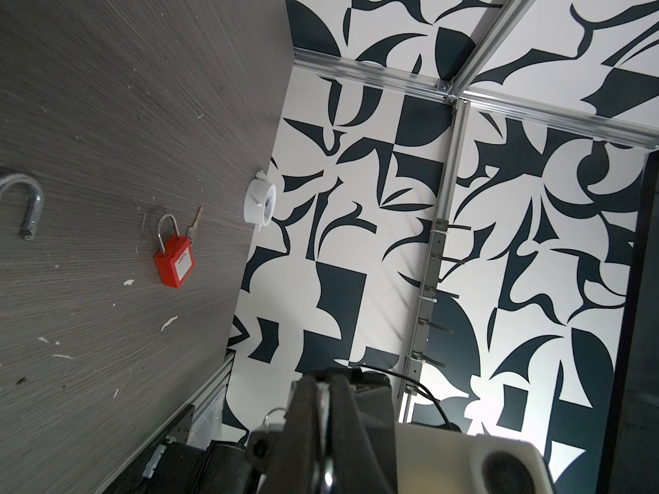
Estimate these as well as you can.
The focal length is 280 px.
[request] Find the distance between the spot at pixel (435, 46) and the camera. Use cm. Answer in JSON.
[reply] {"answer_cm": 60.9}
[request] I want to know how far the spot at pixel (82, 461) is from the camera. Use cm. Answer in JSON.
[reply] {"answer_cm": 26.1}
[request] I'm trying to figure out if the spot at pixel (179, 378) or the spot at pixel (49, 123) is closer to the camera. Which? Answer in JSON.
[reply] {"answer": "spot at pixel (49, 123)"}
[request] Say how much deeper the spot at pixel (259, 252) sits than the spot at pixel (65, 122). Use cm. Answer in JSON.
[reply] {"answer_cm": 54.2}
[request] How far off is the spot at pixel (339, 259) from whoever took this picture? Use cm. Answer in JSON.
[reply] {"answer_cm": 71.3}
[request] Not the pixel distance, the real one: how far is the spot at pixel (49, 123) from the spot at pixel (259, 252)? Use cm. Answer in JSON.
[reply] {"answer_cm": 55.7}
